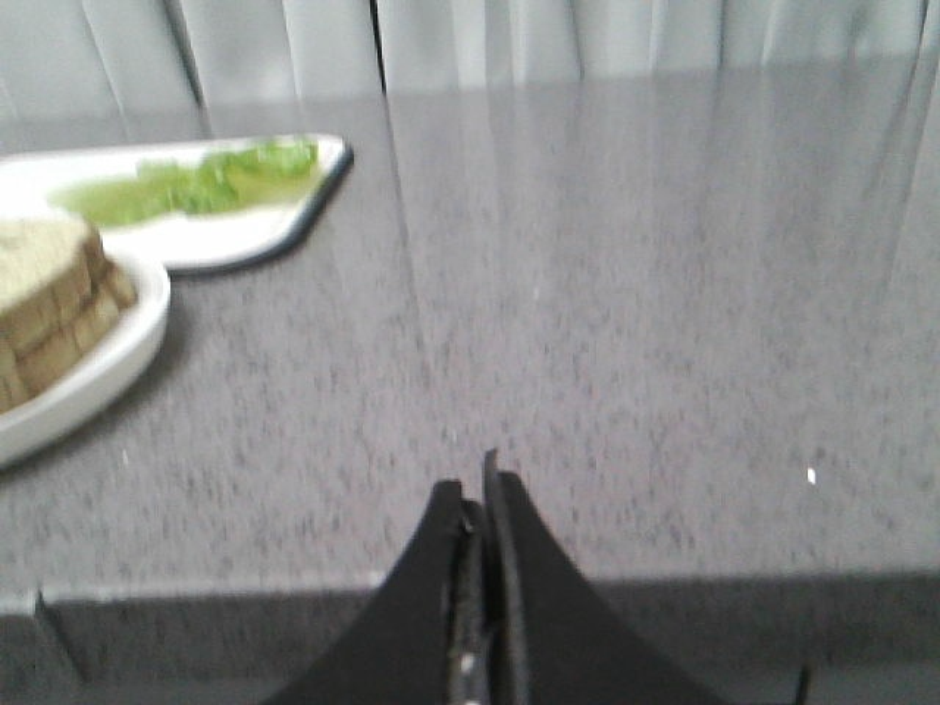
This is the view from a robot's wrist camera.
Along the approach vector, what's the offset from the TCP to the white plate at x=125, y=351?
about 156 mm
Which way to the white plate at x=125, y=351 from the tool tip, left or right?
left
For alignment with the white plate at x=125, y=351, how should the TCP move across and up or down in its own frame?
133 mm to the left and 31 mm down
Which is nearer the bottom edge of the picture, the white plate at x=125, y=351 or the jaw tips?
the jaw tips
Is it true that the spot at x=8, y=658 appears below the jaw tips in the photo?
yes
